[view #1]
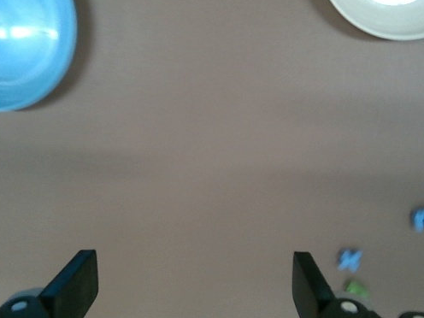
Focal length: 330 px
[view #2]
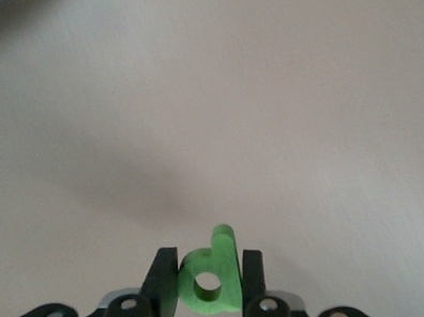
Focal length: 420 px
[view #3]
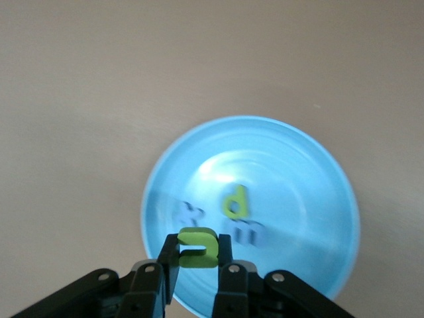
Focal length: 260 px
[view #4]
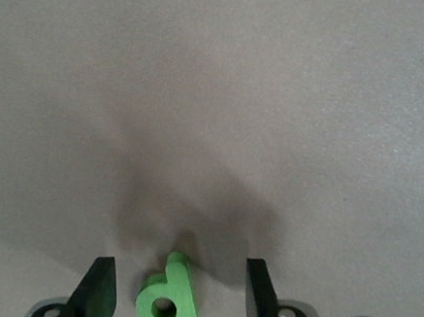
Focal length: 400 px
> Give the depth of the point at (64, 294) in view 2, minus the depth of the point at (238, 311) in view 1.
-9.0 inches.
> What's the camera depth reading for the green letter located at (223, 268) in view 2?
About 6.0 inches.
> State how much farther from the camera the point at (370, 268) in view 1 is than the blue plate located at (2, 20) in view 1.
About 3.0 inches.
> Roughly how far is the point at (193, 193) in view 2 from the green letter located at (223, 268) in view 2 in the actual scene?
About 3.1 inches.
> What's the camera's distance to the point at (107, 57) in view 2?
About 8.7 inches.
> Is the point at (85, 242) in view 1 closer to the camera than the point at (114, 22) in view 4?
No.
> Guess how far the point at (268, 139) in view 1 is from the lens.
About 15.6 inches.
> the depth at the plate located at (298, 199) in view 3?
About 9.8 inches.
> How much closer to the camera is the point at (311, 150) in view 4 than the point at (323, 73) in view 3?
4.3 inches.
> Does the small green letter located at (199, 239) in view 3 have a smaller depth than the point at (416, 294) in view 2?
Yes.
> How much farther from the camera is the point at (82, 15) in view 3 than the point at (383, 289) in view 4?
5.6 inches.
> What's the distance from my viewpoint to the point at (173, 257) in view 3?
About 5.4 inches.
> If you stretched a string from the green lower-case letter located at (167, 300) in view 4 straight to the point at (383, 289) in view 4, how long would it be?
About 3.4 inches.
